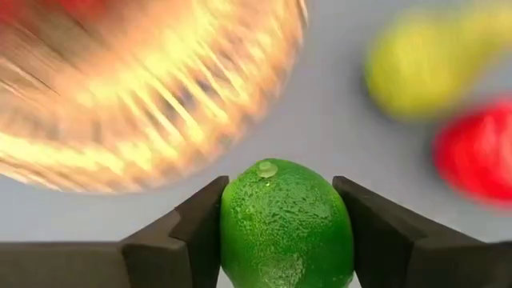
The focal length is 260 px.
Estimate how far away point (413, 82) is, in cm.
16.6
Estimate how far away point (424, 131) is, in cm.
21.9
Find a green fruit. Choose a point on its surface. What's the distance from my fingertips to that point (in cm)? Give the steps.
Where the fingertips would meet: at (282, 191), depth ≈ 11.0 cm
Green fruit: at (286, 241), depth ≈ 7.4 cm
Ahead = object depth - fingertip depth = 7.4 - 11.0 = -3.6 cm
Right of the fingertips ≈ -0.2 cm
Down from the fingertips ≈ 0.8 cm
Straight-line distance = sqrt(ahead^2 + right^2 + down^2) = sqrt((-3.6)^2 + (-0.2)^2 + 0.8^2) = 3.7 cm
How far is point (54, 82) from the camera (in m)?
0.20
